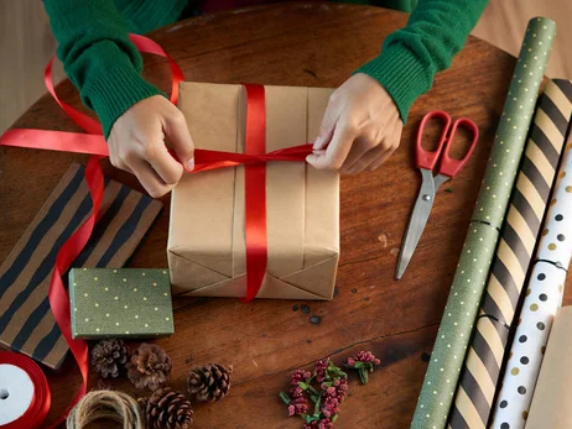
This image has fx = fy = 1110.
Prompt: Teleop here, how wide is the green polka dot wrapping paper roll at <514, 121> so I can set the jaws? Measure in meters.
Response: 0.032 m.

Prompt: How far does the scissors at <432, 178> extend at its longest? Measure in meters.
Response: 0.189 m.

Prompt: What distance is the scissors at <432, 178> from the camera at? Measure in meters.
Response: 1.232 m.

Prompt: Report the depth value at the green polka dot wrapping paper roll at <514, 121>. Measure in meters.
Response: 1.242 m.

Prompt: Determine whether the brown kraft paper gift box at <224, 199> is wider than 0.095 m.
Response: Yes.

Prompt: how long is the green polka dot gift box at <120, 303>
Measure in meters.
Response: 0.101 m.

